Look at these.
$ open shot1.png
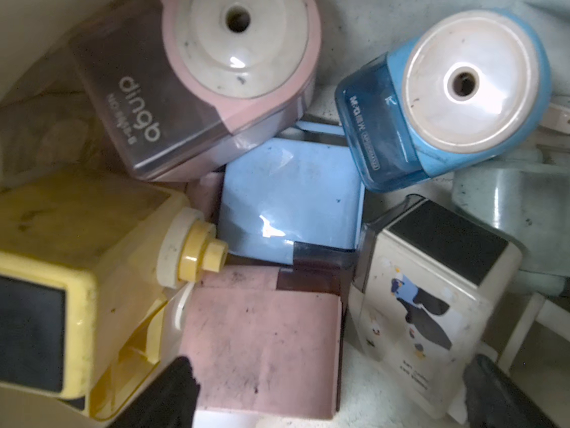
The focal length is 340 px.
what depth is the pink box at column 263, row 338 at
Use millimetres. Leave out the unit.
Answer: 155
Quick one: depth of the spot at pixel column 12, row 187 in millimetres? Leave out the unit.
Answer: 143
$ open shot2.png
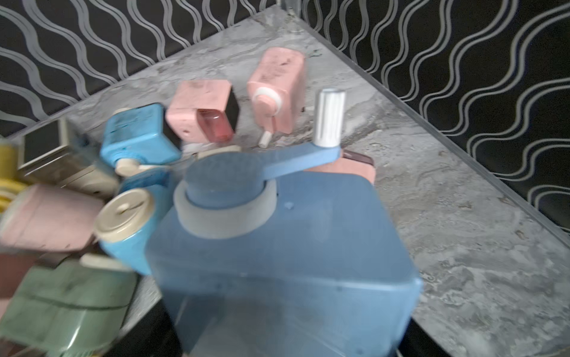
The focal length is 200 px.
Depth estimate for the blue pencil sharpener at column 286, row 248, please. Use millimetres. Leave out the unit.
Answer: 58
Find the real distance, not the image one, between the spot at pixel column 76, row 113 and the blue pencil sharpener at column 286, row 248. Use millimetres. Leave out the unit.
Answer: 516
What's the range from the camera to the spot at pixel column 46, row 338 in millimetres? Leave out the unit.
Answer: 152
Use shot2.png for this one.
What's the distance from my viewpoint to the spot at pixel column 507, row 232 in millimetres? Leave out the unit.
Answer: 219
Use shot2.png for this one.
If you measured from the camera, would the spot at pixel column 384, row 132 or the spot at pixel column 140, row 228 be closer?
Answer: spot at pixel column 140, row 228
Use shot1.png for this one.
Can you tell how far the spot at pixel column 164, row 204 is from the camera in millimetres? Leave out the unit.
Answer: 146
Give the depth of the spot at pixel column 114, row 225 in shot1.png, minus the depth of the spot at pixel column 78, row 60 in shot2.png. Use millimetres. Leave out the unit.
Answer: -225
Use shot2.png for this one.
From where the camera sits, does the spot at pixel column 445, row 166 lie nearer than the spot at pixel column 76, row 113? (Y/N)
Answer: Y.
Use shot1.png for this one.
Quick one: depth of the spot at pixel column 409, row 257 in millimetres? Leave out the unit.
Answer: 129
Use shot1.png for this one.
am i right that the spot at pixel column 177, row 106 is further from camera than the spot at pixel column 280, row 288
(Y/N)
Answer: N.
